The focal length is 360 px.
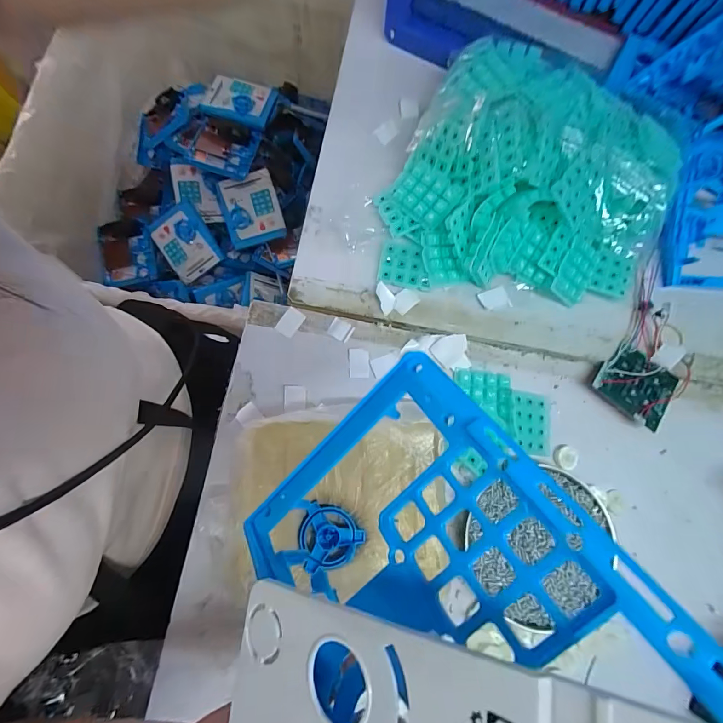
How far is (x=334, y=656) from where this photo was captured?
0.13m

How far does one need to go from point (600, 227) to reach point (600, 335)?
4.28 inches

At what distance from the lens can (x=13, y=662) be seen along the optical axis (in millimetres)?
185

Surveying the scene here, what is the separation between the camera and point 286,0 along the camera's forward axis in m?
0.80

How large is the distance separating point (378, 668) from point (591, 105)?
1.500 feet

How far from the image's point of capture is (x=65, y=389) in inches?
7.96

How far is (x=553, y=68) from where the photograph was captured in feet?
1.13

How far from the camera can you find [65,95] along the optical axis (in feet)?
2.56

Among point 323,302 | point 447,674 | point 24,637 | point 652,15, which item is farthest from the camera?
point 652,15

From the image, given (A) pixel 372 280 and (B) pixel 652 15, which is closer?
(A) pixel 372 280

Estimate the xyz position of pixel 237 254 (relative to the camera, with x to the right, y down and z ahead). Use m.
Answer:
(-0.318, -0.274, 0.910)

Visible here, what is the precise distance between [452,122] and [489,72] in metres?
0.06

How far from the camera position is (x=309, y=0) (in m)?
0.79

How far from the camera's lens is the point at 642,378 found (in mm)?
364

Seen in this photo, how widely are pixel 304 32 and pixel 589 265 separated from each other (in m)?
0.97

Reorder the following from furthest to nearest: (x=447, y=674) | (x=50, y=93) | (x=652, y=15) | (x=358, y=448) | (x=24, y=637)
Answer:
(x=50, y=93)
(x=652, y=15)
(x=358, y=448)
(x=24, y=637)
(x=447, y=674)

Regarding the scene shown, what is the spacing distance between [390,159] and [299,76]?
0.92m

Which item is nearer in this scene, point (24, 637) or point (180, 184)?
point (24, 637)

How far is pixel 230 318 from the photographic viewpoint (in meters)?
0.62

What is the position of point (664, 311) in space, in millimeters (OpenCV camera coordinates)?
(313, -52, 368)

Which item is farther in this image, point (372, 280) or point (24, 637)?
point (372, 280)

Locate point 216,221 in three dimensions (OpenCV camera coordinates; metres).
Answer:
(-0.357, -0.344, 0.876)

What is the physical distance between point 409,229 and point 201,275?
682mm
